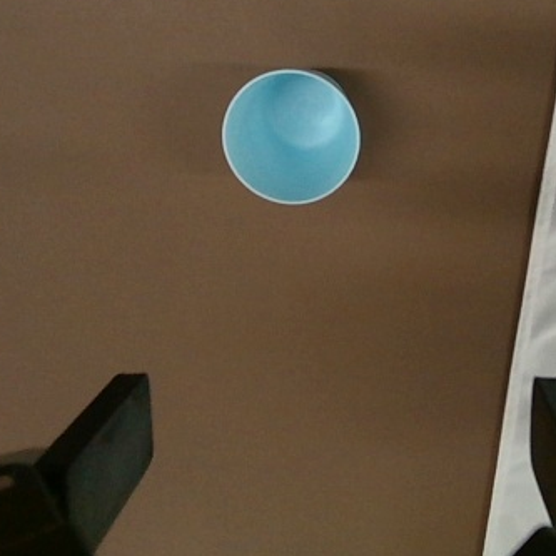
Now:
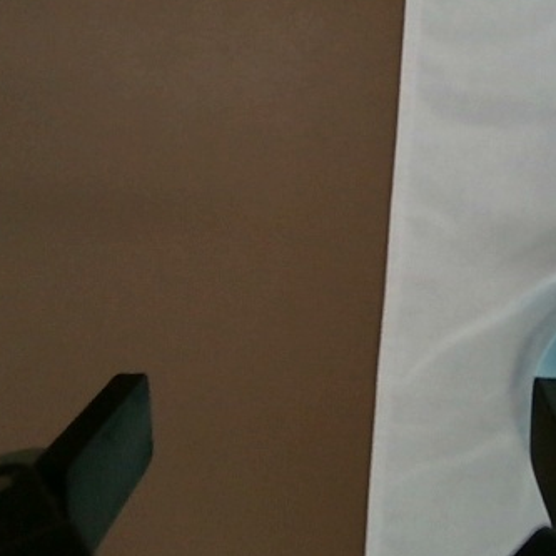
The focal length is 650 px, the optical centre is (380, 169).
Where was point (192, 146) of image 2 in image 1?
out of view
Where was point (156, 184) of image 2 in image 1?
[280, 14]
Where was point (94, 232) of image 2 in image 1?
[202, 75]
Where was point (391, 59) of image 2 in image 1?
out of view
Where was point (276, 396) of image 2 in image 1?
[416, 257]
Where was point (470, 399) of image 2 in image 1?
out of view
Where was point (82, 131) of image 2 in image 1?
out of view
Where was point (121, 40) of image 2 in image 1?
out of view
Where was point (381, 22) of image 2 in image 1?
out of view
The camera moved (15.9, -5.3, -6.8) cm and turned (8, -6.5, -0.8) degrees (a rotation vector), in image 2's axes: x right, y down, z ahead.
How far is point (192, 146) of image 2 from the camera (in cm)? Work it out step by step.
In image 1: out of view, so can't triangulate
Depth: about 49.5 cm
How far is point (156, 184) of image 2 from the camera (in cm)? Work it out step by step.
In image 1: (280, 14)
Lens distortion: small
With the camera's turn undone = (280, 14) rotated by (-8, 6.5, 0.8) degrees = (358, 108)
Disparity in x = 358 - 156 = 202 px
Pixels from centre = 358 - 380 = -22 px
Depth = (focal length * move right - pixels from centre * move ahead) / disparity = (650 * 15.9 - (-22) * (-6.8)) / 202 = (10335 - 149.6) / 202 = 10185.4 / 202 = 50.4 cm
